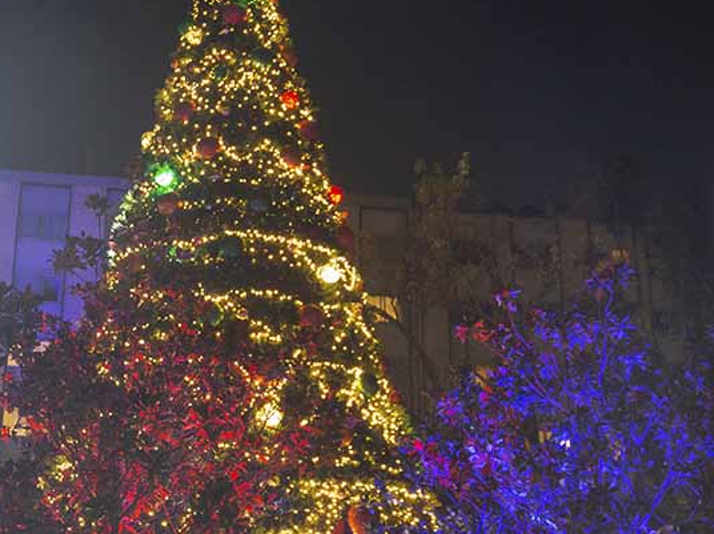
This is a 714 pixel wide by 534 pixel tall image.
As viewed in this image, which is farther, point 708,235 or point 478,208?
point 478,208

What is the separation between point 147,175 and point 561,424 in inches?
339

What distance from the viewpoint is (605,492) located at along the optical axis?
12550mm

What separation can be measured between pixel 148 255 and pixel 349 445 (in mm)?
4273

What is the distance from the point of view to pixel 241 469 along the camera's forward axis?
1299 centimetres

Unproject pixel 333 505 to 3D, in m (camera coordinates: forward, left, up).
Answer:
(17.44, 0.36, -3.64)

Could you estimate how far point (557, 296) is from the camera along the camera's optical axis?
4679 cm

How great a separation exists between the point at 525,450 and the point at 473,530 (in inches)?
176

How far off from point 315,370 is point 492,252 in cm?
1215

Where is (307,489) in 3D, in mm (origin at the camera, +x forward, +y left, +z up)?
(17287, 760, -3371)

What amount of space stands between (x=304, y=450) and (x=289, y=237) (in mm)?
5863

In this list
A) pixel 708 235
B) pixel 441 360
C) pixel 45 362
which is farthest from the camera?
pixel 441 360

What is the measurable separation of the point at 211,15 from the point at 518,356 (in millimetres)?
9242

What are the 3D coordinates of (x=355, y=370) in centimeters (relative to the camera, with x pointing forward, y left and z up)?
(1818, 4, -165)

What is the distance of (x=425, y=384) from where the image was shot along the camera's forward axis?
4279 centimetres

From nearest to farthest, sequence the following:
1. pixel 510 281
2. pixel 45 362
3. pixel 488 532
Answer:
pixel 45 362
pixel 488 532
pixel 510 281

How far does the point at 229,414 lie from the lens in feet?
41.9

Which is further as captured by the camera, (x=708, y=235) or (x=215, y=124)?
(x=708, y=235)

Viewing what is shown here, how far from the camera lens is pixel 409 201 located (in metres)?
51.7

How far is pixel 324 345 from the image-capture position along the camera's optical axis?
1792 centimetres

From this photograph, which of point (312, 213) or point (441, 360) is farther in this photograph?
point (441, 360)

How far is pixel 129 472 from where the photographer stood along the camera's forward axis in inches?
459

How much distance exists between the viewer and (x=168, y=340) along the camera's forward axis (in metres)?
12.8
